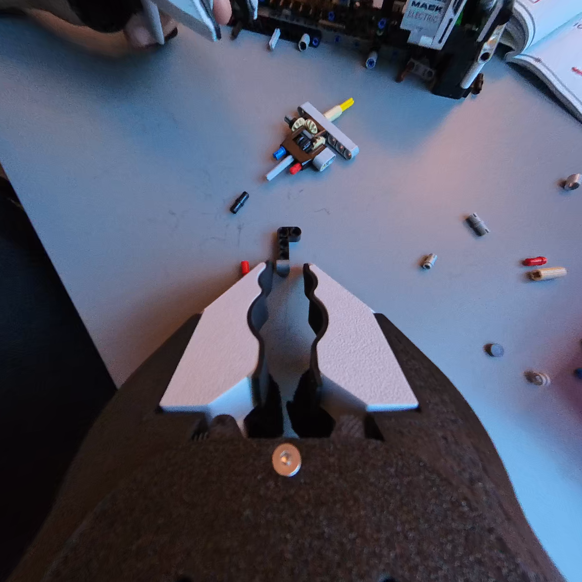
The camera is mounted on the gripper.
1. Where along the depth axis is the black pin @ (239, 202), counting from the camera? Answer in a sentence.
I'd say 16.2 centimeters.
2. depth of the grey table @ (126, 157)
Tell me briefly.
Looks like 17.4 centimeters.
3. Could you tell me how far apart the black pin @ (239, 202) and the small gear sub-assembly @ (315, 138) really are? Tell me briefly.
About 6.8 centimeters, straight-line.
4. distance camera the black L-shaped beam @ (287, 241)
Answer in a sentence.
I'd estimate 15.3 centimeters.
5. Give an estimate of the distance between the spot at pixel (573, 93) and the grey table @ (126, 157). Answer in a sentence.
It's about 33.8 centimeters.
